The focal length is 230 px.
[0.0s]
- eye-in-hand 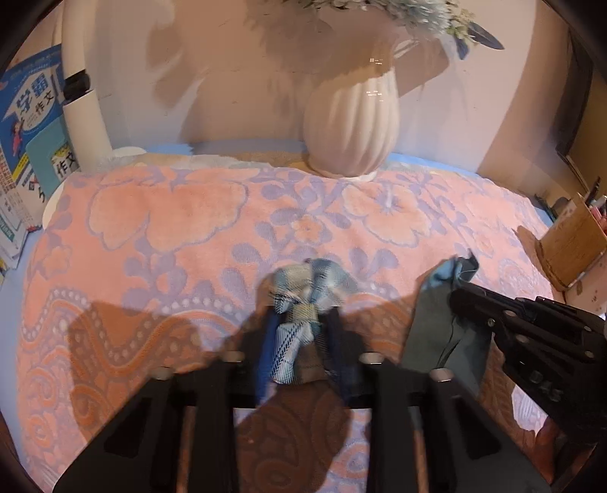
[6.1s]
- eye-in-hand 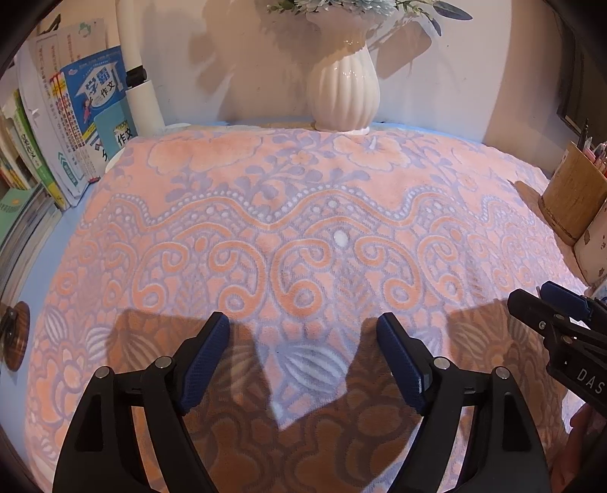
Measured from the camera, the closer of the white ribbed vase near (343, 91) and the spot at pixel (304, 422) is the spot at pixel (304, 422).
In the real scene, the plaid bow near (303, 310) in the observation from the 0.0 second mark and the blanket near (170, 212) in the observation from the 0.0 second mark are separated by 12.4cm, point to point.
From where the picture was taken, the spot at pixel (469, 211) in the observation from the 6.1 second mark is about 17.6cm away.
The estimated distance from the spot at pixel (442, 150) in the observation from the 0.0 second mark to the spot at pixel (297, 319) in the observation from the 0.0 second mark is 35.8cm.
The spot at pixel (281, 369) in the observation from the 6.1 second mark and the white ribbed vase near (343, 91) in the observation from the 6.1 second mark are 26.4cm apart.
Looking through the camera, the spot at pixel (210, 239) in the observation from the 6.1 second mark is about 15.5cm away.
